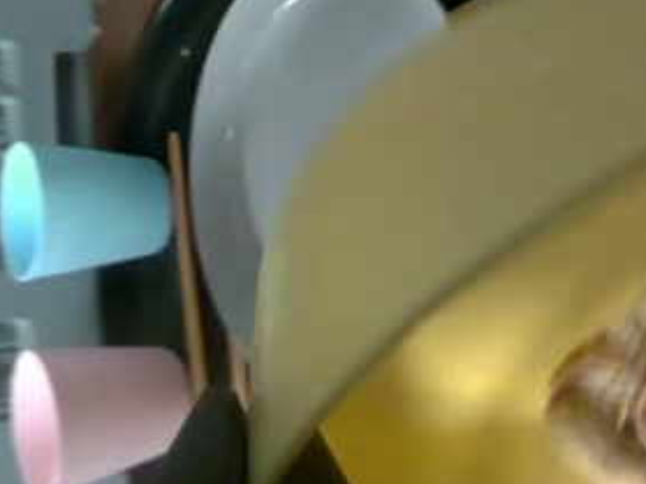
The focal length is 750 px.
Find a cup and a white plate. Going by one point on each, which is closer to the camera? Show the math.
Cup: pixel (82, 198), depth ≈ 39.7 cm
White plate: pixel (329, 15), depth ≈ 32.0 cm
Comparison: 32.0 < 39.7
Answer: white plate
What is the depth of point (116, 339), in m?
0.50
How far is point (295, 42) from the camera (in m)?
0.34
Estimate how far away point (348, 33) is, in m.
0.31
